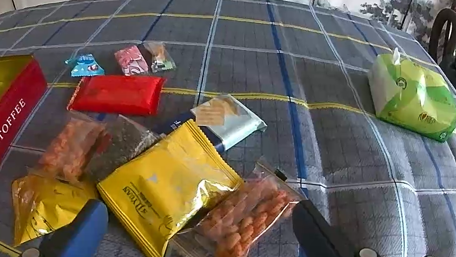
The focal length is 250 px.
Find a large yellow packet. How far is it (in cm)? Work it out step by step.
Position in the image: (179, 176)
Endpoints: (143, 153), (192, 216)
Apparent span = sqrt((192 - 143)**2 + (216 - 153)**2) = 80 px
Physical span ~ 5.9 cm
Depth = focal length * physical span / apparent span = 250 * 5.9 / 80 = 18.4 cm
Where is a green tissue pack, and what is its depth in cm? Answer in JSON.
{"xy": [413, 98], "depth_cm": 22.3}
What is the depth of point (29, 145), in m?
0.239
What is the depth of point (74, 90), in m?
0.300
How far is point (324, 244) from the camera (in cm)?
7.4
